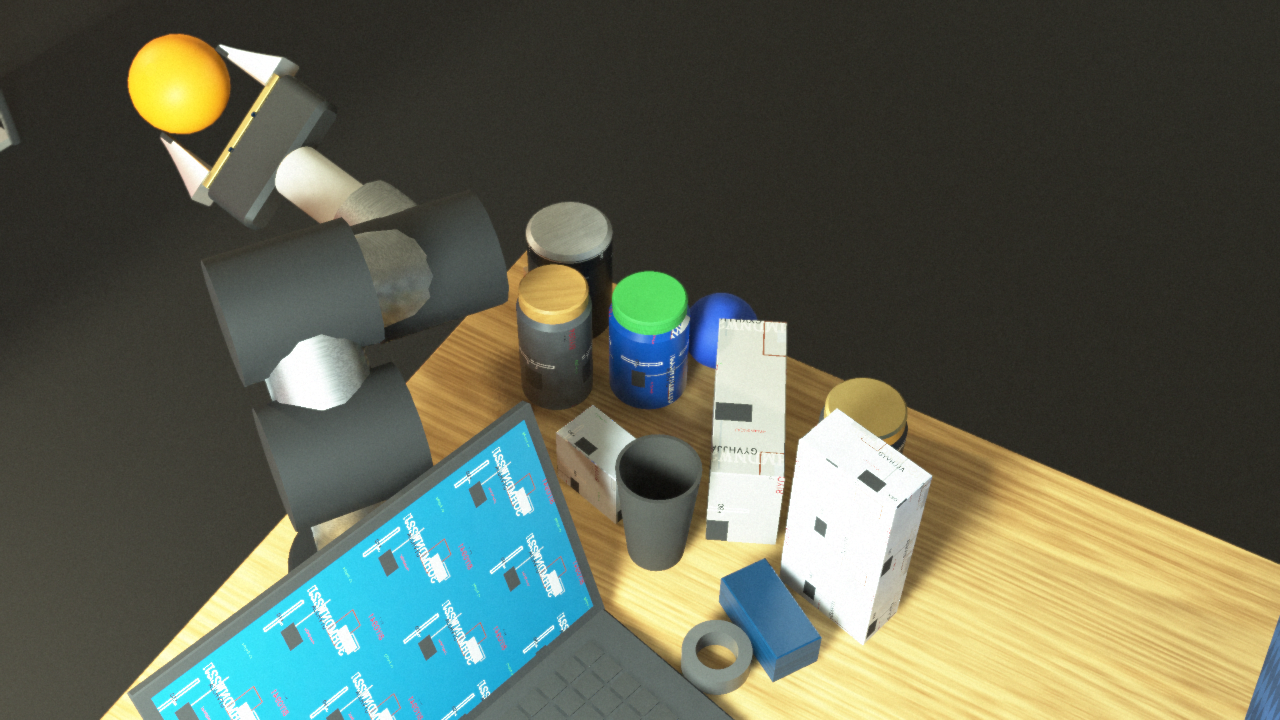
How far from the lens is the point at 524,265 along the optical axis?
1398 mm

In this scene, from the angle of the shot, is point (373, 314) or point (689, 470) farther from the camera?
point (689, 470)

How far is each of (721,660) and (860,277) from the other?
1.443 m

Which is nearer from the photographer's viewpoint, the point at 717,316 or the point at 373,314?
the point at 373,314

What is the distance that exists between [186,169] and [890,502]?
2.074 ft

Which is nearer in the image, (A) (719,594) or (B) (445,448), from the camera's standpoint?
(A) (719,594)

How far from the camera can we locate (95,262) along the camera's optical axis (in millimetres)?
2483

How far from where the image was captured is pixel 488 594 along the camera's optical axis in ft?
3.445

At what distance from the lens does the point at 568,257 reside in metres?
1.251

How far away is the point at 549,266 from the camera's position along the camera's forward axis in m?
1.222

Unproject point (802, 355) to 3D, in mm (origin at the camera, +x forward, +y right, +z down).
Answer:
(2363, 258, -7)

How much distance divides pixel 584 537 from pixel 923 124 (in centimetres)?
175.5

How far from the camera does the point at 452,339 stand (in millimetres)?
1334

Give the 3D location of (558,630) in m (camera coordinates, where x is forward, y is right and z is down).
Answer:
(1.107, -0.061, 0.201)

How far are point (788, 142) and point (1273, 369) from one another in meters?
0.912

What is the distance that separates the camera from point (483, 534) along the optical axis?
3.389 feet

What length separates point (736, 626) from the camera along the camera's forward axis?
111.7cm
